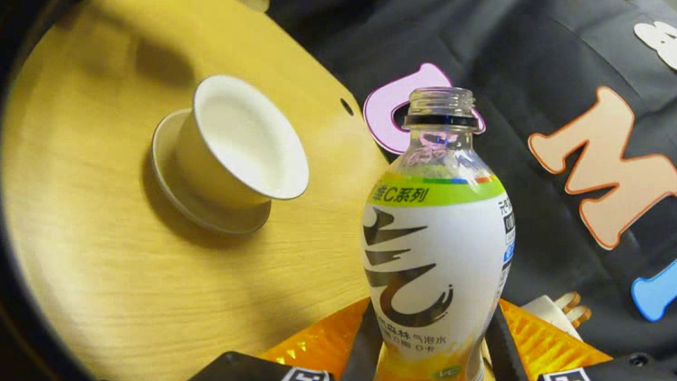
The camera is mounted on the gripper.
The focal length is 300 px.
At what distance from the camera does the spot at pixel (549, 45) appear?
=> Around 56.1 cm
The spot at pixel (455, 68) is less than 35 cm from camera, true? Write 1 for yes and 0 for no.
=> 0
I want to know how far the spot at pixel (522, 263) is from the camera.
=> Around 54.9 cm
Check whether the distance from the camera to the spot at pixel (465, 172) is below 7.4 cm. Write 1 for yes and 0 for no.
=> 0
Which is closer to the camera if you compare the spot at pixel (611, 121) and the spot at pixel (433, 139)?
=> The spot at pixel (433, 139)
